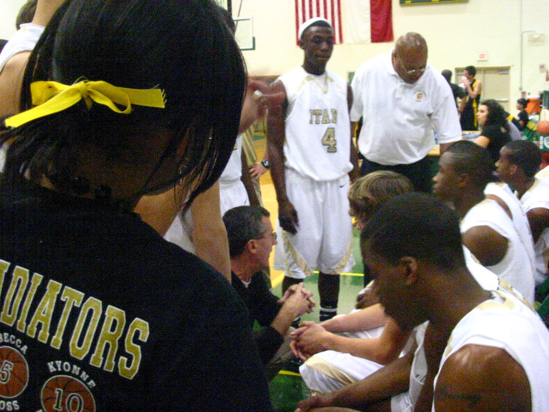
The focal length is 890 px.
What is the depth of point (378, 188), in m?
3.817
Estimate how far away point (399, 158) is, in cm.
517.3
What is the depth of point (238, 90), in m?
2.289
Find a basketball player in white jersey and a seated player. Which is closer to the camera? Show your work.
Basketball player in white jersey: at (313, 167), depth ≈ 485.5 cm
Seated player: at (357, 328), depth ≈ 391.6 cm
Compare the depths: 391.6 < 485.5
Answer: seated player
